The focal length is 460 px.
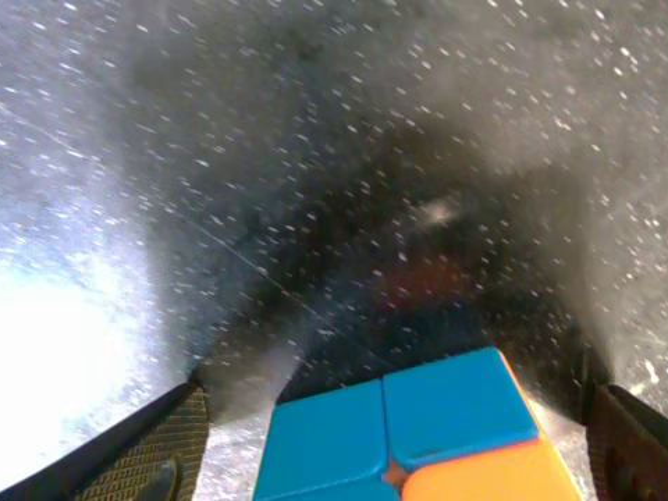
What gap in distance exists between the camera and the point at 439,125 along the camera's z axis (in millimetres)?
78

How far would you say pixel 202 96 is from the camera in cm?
7.8

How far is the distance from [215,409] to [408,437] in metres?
0.046

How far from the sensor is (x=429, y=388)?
0.292ft

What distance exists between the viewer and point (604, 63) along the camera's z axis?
0.239 ft

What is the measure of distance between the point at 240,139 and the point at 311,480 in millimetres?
60

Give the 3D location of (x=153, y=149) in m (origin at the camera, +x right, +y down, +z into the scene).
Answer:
(-0.031, -0.018, 0.082)

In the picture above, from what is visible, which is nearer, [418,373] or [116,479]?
[116,479]

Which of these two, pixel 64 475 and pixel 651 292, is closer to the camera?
pixel 64 475

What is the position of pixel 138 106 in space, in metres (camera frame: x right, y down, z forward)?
(-0.033, -0.024, 0.079)

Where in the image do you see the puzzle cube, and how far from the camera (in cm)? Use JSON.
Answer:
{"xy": [411, 432], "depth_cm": 8.0}

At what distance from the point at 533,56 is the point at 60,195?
8.6cm

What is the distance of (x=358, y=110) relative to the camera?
0.255ft

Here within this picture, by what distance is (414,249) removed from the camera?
0.087 metres

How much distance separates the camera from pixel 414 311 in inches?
3.61

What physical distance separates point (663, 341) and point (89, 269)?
0.390 ft

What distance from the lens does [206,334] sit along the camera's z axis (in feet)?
0.313
